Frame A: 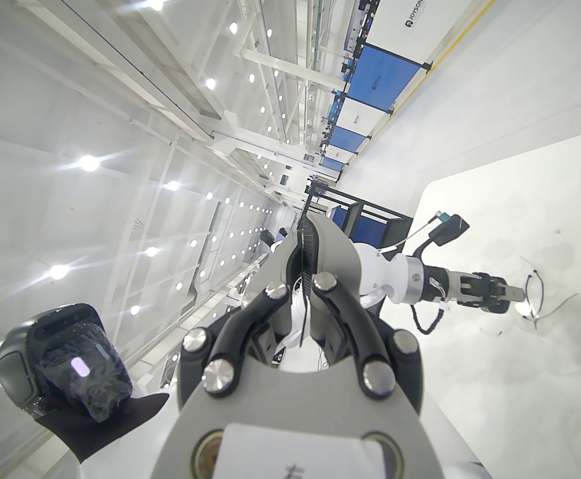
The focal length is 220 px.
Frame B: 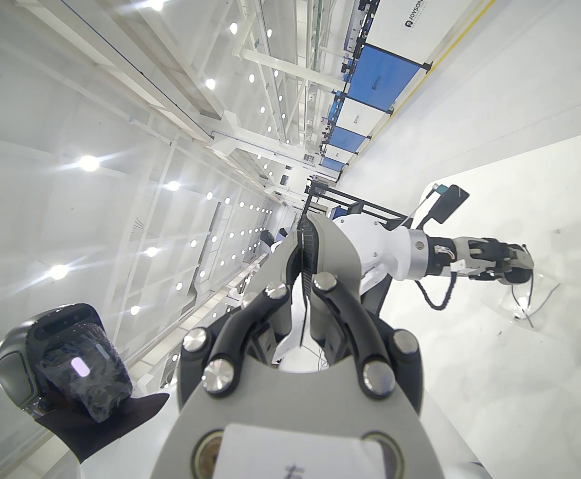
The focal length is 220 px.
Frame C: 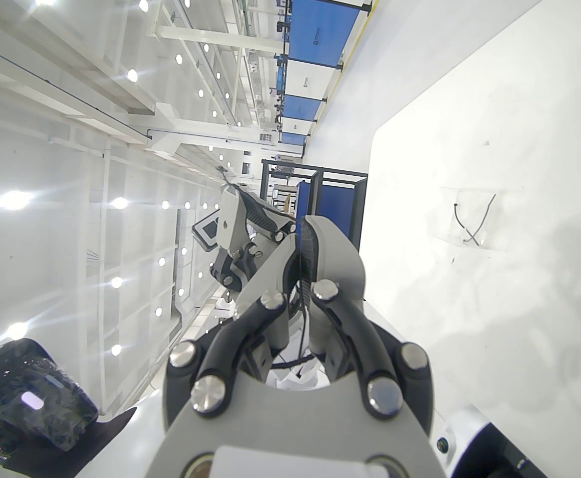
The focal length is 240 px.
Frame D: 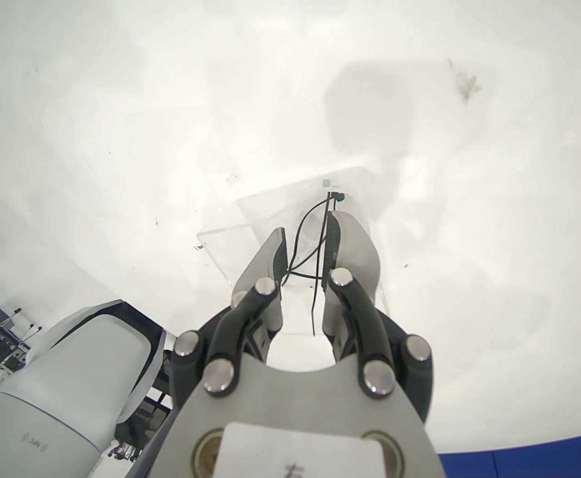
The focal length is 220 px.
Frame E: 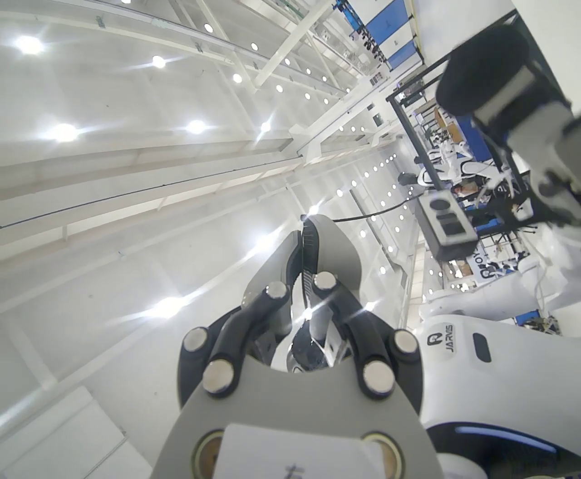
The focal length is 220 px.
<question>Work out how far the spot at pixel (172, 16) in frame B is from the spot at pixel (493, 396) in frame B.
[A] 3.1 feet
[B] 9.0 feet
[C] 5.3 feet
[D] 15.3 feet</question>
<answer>[D]</answer>
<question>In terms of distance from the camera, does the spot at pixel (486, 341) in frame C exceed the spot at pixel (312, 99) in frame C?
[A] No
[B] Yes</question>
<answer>[A]</answer>
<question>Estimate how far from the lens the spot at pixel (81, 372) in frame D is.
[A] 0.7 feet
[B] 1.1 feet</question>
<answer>[B]</answer>
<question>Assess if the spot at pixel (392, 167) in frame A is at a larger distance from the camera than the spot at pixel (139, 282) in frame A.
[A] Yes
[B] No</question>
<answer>[B]</answer>
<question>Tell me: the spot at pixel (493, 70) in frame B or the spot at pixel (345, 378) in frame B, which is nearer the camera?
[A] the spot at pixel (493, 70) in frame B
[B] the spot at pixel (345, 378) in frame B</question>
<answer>[B]</answer>
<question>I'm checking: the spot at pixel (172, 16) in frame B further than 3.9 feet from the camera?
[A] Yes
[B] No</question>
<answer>[A]</answer>
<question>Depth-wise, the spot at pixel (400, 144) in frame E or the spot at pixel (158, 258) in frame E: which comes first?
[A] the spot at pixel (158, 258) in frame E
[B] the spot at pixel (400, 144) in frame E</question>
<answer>[A]</answer>
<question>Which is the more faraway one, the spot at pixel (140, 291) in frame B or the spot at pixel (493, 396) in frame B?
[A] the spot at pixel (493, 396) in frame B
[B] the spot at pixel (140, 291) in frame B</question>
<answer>[B]</answer>
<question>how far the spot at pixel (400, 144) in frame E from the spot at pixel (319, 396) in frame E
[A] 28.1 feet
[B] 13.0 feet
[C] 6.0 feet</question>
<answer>[A]</answer>
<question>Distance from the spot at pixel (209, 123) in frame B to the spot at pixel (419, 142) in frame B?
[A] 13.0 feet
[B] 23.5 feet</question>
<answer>[A]</answer>
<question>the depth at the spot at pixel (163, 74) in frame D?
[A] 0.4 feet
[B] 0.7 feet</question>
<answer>[A]</answer>
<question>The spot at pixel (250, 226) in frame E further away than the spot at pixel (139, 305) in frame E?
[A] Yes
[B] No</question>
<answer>[A]</answer>
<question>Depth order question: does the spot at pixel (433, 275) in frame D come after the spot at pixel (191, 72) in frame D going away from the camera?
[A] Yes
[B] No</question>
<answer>[A]</answer>
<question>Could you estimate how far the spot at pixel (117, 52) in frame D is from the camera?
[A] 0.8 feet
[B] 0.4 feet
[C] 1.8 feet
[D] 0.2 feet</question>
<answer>[B]</answer>
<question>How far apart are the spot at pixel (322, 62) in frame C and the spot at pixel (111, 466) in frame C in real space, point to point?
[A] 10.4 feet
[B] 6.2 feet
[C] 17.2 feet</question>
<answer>[C]</answer>
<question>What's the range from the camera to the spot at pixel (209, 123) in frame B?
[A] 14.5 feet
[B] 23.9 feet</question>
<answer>[A]</answer>
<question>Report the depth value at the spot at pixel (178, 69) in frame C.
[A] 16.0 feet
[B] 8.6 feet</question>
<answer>[A]</answer>
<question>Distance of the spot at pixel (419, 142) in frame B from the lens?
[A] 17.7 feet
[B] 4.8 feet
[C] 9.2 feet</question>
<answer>[C]</answer>
